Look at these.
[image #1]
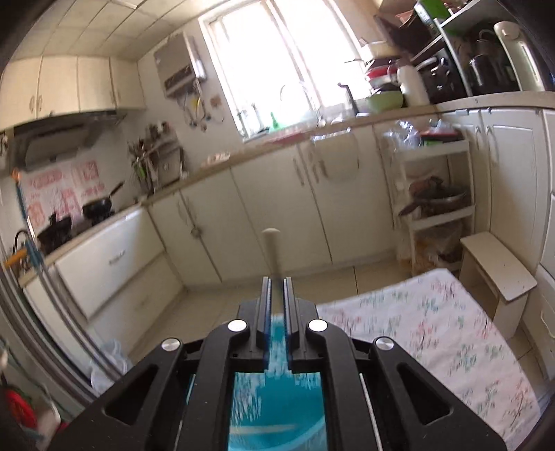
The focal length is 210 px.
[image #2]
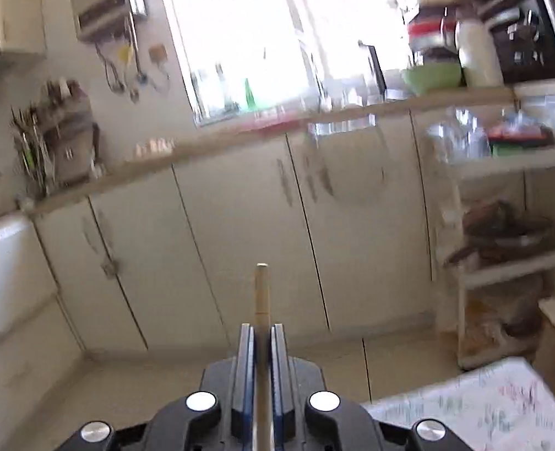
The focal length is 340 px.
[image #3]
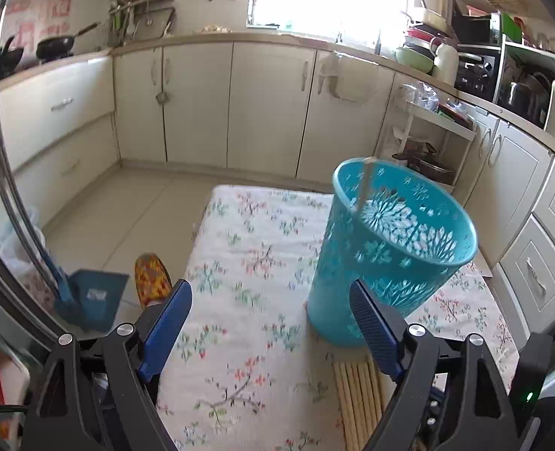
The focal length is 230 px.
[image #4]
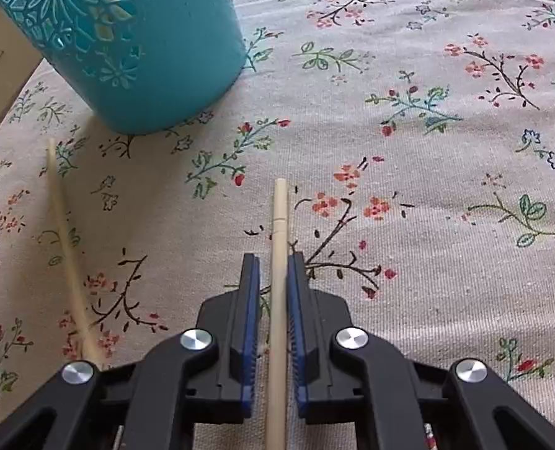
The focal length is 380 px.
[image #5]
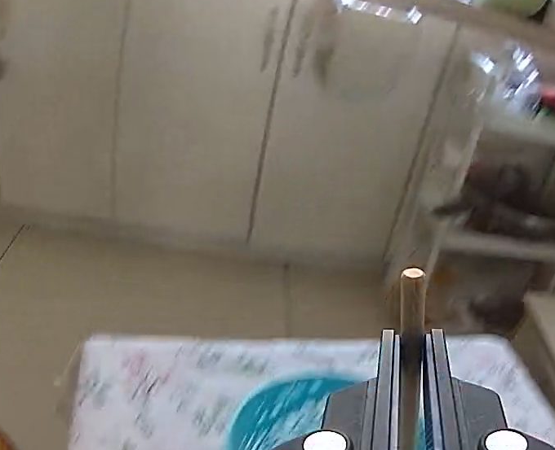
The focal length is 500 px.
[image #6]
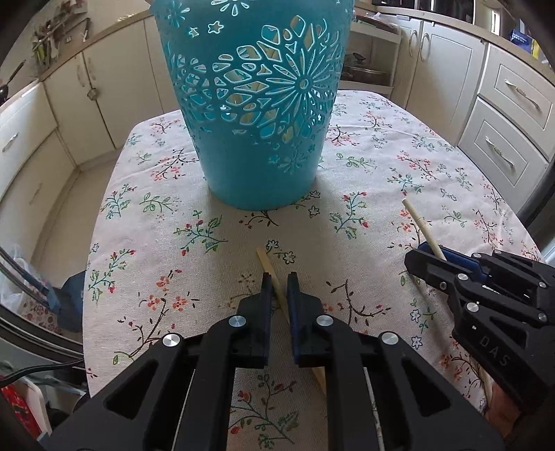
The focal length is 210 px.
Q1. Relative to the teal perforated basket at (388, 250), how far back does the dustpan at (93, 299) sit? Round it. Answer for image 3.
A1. Approximately 0.44 m.

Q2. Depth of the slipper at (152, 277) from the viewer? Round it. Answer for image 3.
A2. The slipper at (152, 277) sits about 0.56 m away.

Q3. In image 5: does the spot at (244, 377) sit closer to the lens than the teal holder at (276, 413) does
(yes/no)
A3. no

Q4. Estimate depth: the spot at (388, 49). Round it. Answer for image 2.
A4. 1.33 m, roughly.

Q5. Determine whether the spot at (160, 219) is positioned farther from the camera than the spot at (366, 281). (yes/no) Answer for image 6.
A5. yes

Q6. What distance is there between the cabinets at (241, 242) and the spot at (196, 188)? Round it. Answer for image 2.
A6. Around 0.22 m, point to point.

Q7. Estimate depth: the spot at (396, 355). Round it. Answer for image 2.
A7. 1.00 m, roughly.

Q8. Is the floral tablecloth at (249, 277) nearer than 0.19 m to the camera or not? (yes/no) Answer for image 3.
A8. no

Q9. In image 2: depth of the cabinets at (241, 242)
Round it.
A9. Somewhere near 1.07 m.

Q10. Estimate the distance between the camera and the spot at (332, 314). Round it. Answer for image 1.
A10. About 0.36 m.

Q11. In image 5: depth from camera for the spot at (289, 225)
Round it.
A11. Around 1.28 m.

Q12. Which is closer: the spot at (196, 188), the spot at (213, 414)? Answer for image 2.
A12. Closer: the spot at (213, 414)

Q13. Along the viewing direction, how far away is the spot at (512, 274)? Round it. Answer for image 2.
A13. The depth is 0.71 m.

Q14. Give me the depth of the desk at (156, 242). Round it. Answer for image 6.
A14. About 0.15 m.

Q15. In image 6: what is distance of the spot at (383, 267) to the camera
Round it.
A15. Roughly 0.13 m.

